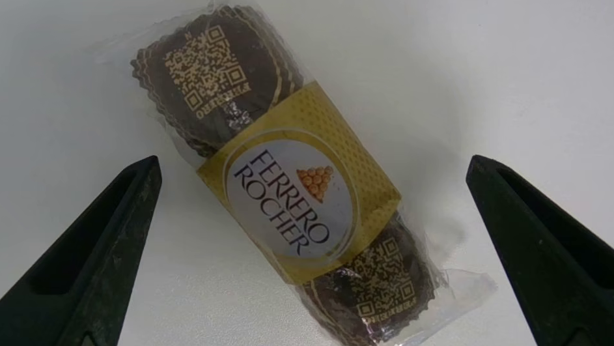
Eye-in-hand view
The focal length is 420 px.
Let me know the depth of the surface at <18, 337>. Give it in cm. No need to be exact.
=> ~6 cm.
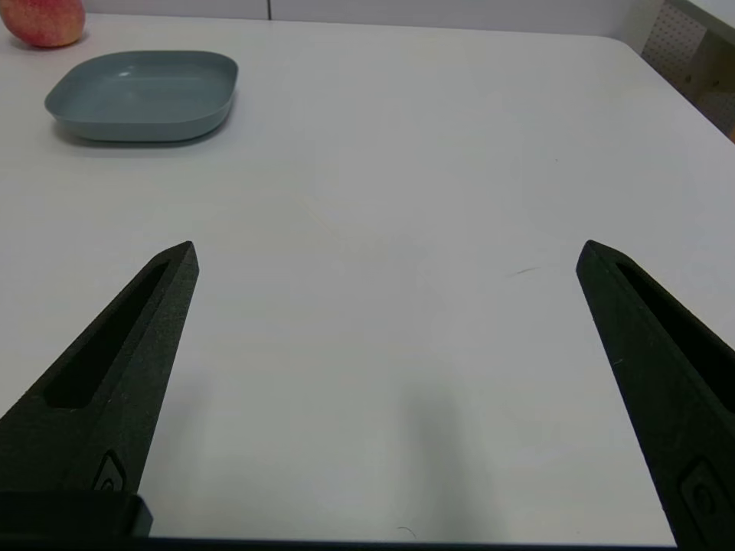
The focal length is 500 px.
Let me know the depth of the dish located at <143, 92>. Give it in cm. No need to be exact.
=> ~42 cm.
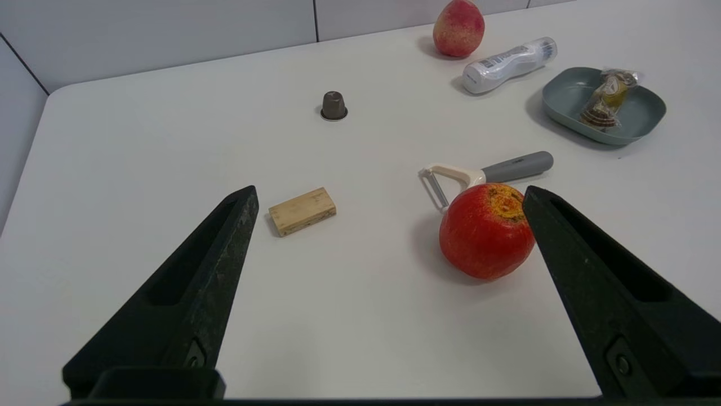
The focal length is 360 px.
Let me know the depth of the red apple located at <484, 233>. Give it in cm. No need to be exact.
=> ~28 cm.
